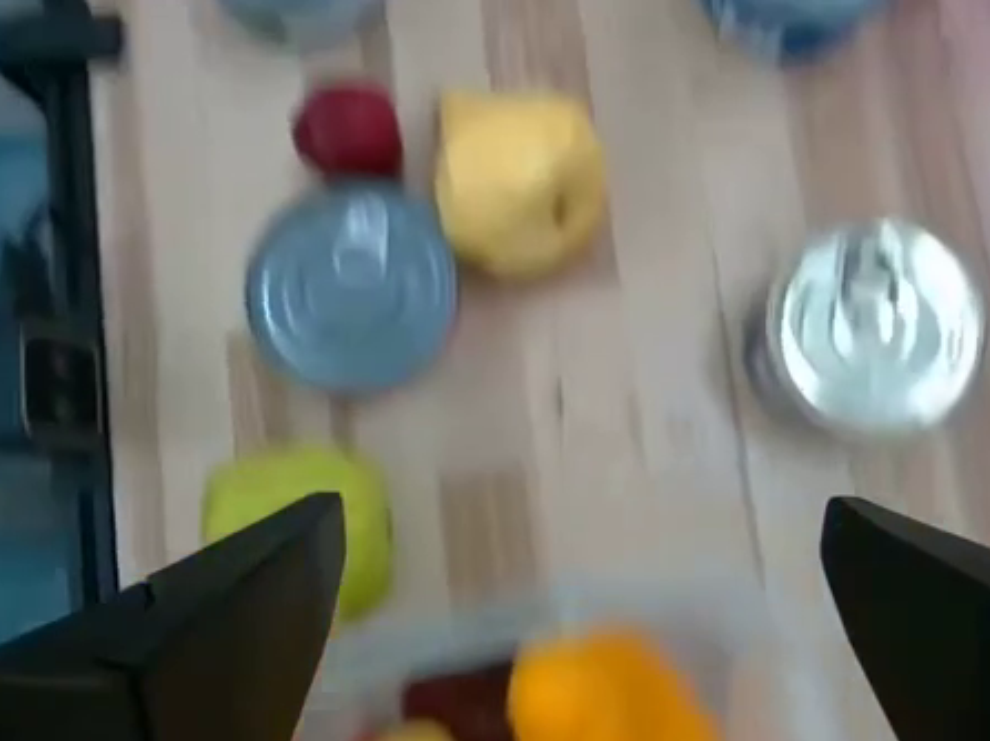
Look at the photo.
1. Up-down offset from the TCP line to the red fruit near (347, 136), per the wrist camera?
[A] 54 millimeters up
[B] 54 millimeters down
[A] 54 millimeters up
2. How far to the side of the end effector does the red fruit near (347, 136) lie?
[A] 79 millimeters right
[B] 79 millimeters left
[B] 79 millimeters left
3. With 100 millimeters more along my pointing direction, would I still be short of the red fruit near (347, 136)?
[A] Yes
[B] No
[A] Yes
4. which way to nudge the arm for the can near (864, 333), left or right
[A] right
[B] left
[A] right
5. In gripper-forward terms, how far away is the can near (864, 333) from the tips?
[A] 77 millimeters
[B] 166 millimeters
[B] 166 millimeters
